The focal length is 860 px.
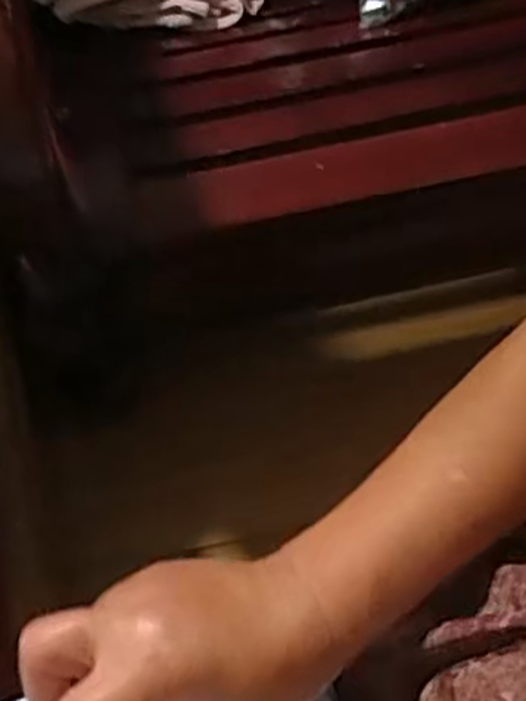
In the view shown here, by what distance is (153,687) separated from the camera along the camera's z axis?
0.32 meters

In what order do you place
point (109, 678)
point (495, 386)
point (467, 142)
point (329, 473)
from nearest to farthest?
1. point (109, 678)
2. point (495, 386)
3. point (467, 142)
4. point (329, 473)

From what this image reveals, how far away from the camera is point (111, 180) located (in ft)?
2.19

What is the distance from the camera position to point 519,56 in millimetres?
753

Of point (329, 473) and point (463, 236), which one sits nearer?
point (463, 236)

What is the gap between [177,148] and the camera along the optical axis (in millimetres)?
697

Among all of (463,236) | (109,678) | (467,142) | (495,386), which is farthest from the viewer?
(463,236)

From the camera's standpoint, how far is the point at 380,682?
39.4cm

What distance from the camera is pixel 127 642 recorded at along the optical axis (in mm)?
339

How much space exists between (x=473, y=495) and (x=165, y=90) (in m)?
0.48

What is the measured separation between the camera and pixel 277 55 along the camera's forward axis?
786 millimetres

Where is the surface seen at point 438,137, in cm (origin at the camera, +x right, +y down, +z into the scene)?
(13.8, -16.8, 70.4)

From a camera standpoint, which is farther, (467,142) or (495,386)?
(467,142)

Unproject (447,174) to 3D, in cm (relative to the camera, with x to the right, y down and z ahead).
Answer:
(14.3, -13.7, 69.2)

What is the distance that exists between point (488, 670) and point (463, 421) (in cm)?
10.9

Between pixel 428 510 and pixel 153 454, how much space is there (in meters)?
0.51

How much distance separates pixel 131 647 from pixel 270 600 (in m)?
0.06

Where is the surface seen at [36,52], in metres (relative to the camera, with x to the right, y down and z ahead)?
(-0.207, -0.270, 0.788)

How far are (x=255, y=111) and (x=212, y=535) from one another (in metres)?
0.42

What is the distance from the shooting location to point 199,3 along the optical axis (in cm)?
82.4

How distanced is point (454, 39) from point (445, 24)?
0.79 inches

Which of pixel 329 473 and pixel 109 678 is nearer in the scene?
pixel 109 678

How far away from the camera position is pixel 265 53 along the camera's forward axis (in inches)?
31.09
